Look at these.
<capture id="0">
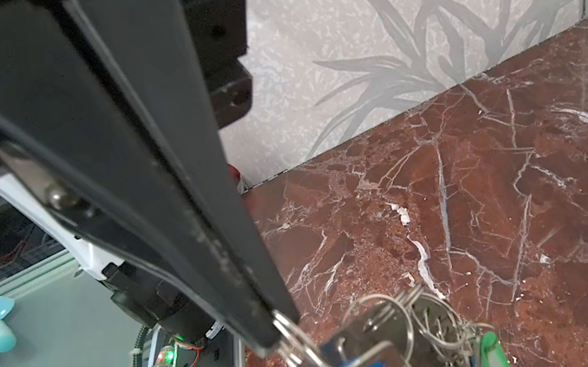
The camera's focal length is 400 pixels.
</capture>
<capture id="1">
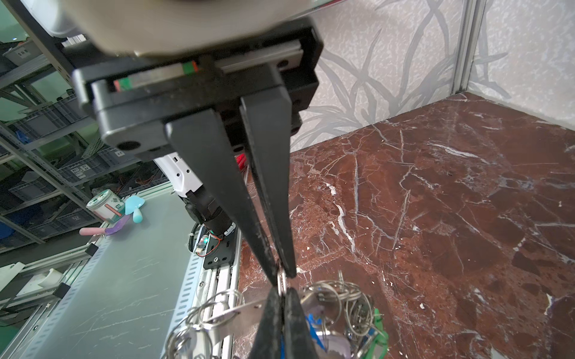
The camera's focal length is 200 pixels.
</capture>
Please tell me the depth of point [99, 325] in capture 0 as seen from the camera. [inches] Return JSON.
{"result_in": 25.6}

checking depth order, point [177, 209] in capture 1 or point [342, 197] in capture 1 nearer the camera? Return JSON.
{"result": "point [342, 197] in capture 1"}

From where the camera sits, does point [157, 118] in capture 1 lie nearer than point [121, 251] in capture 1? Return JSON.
{"result": true}

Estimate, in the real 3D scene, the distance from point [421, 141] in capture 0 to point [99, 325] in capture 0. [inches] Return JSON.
{"result_in": 21.2}

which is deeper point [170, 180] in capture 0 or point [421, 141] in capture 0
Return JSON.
{"result": "point [421, 141] in capture 0"}

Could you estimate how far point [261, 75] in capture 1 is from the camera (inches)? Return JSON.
{"result_in": 3.2}

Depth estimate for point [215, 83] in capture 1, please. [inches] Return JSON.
{"result_in": 3.1}

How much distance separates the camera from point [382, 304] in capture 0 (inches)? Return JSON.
{"result_in": 4.5}

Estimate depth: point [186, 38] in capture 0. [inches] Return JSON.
{"result_in": 3.9}

